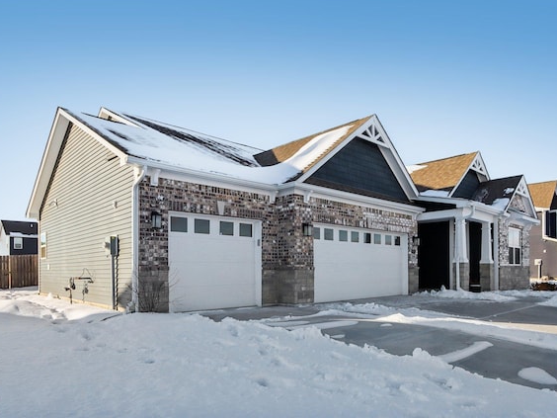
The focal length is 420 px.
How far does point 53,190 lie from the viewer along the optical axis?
1545 cm

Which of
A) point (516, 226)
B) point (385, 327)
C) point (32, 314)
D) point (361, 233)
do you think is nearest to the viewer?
point (385, 327)

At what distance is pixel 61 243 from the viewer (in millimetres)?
14390

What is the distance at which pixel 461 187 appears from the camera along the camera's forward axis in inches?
763

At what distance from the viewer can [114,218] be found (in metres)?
10.4

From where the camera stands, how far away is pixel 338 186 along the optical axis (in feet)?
44.5

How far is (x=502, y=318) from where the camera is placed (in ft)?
33.0

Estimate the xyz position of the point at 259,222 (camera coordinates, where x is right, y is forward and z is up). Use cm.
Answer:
(-55, 1184, -39)

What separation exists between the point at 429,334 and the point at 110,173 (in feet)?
27.8

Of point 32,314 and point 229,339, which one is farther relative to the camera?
point 32,314

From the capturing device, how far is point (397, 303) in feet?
42.1

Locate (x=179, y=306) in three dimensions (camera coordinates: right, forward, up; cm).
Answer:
(-239, 998, -235)

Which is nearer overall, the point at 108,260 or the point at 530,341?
the point at 530,341

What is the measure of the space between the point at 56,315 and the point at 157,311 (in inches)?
91.3

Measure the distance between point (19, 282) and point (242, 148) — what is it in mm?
14122

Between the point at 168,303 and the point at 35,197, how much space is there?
9.99m

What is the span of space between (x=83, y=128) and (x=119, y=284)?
484 cm

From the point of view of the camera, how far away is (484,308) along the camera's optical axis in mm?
12029

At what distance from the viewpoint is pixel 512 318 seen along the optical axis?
10085 millimetres

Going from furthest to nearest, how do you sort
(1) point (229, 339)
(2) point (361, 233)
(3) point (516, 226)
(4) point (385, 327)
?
(3) point (516, 226), (2) point (361, 233), (4) point (385, 327), (1) point (229, 339)

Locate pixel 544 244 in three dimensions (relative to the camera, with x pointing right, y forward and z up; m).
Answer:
(21.24, 33.69, -2.83)

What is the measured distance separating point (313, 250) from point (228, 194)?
10.7 feet

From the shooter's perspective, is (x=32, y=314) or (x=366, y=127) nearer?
(x=32, y=314)
